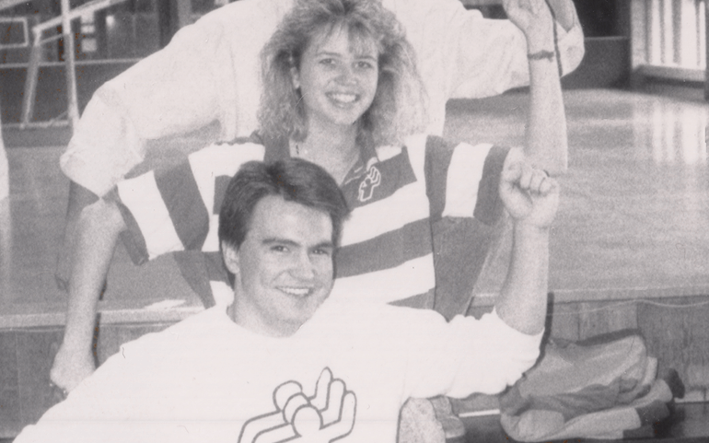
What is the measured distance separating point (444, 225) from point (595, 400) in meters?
0.71

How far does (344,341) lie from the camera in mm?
2220

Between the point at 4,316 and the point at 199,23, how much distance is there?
34.4 inches

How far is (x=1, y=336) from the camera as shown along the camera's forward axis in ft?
11.2

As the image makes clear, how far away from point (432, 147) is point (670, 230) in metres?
7.06

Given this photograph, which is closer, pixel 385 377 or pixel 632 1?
pixel 385 377

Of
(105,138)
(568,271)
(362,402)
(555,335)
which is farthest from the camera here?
(568,271)

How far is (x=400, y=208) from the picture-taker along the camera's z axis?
2489 mm

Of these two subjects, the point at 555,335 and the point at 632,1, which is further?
the point at 632,1

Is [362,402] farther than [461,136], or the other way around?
[461,136]

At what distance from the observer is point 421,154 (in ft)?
8.27

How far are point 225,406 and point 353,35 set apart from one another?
660 millimetres

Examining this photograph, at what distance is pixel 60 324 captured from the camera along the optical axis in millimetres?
3417

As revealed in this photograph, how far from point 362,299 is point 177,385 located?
41 cm

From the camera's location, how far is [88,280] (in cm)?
271

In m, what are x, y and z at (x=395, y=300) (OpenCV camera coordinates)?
(0.07, 0.13, 2.48)

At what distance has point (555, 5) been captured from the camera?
2.97 m

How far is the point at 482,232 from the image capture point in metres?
2.77

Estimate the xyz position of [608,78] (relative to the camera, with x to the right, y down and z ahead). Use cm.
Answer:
(537, -302, 3125)

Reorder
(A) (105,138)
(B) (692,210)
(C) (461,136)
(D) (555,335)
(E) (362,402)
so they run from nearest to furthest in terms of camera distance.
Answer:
(E) (362,402), (A) (105,138), (D) (555,335), (B) (692,210), (C) (461,136)

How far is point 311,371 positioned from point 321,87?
495 millimetres

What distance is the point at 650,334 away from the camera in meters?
3.56

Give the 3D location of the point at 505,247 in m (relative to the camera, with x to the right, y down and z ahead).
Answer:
(0.81, 0.14, 7.89)
